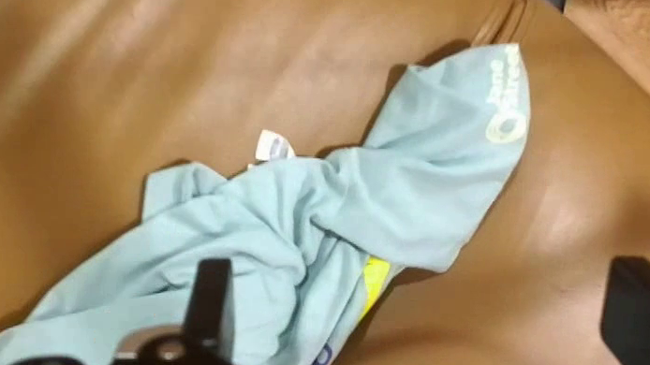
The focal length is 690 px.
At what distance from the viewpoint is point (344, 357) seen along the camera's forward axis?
1.420 ft

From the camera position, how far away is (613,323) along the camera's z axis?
159 millimetres

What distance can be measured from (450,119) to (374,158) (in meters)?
0.049

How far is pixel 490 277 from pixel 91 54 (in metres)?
0.277

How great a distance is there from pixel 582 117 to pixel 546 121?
0.093 ft

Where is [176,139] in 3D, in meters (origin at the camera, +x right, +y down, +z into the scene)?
(-0.080, -0.023, 0.367)

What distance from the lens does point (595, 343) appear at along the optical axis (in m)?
0.473

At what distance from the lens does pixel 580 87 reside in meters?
0.462

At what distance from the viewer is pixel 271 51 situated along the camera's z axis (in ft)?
1.253

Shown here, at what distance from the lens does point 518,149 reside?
0.413 metres

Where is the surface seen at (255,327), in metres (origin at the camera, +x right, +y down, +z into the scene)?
(-0.038, 0.079, 0.367)

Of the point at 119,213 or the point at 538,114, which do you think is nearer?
the point at 119,213

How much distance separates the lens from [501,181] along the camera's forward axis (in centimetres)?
41.9

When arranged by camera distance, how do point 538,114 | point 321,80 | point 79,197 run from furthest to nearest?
point 538,114, point 321,80, point 79,197

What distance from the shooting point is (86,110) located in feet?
1.153

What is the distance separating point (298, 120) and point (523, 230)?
168mm

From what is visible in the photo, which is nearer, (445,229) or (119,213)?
(119,213)

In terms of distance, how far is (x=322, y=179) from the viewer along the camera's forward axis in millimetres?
387

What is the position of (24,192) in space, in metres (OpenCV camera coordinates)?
(-0.155, 0.005, 0.347)

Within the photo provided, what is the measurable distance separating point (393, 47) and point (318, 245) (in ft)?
0.409

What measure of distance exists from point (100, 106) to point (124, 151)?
0.085ft

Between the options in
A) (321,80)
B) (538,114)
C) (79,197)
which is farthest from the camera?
(538,114)

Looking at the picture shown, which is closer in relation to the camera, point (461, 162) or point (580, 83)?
point (461, 162)
